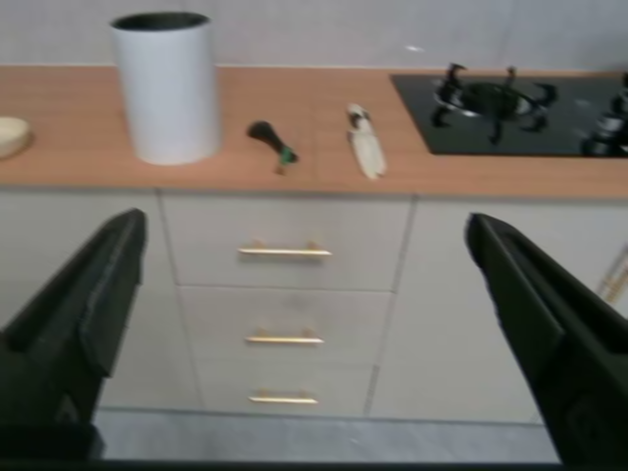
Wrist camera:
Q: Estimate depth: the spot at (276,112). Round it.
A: approximately 80 cm
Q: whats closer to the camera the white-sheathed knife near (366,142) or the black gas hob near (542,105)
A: the white-sheathed knife
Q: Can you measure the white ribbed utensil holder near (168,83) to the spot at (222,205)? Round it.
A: approximately 19 cm
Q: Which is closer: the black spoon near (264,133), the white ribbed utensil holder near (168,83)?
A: the white ribbed utensil holder
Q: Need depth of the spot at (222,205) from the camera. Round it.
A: approximately 63 cm
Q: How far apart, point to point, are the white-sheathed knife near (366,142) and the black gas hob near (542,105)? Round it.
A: approximately 40 cm
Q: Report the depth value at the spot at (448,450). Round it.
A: approximately 105 cm
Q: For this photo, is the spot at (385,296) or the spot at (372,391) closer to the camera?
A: the spot at (385,296)
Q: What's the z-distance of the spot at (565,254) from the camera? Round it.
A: approximately 72 cm
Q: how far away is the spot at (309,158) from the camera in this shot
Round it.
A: approximately 66 cm
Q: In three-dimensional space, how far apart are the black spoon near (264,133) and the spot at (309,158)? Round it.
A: approximately 9 cm
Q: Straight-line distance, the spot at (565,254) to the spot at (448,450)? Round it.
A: approximately 59 cm
